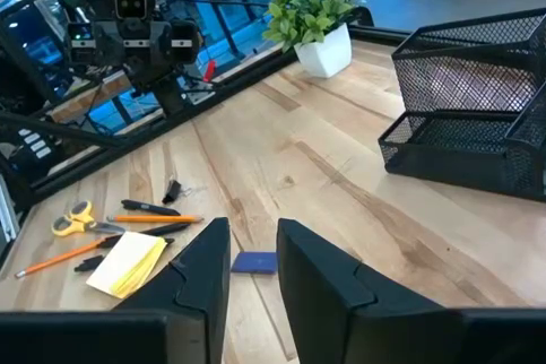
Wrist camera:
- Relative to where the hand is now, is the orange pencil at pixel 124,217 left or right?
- Left, no doubt.
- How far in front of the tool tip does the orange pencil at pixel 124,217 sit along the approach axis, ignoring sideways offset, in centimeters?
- Around 36.5 cm forward.
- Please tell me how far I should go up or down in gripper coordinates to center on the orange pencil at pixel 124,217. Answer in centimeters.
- Move the gripper 18.0 cm down.
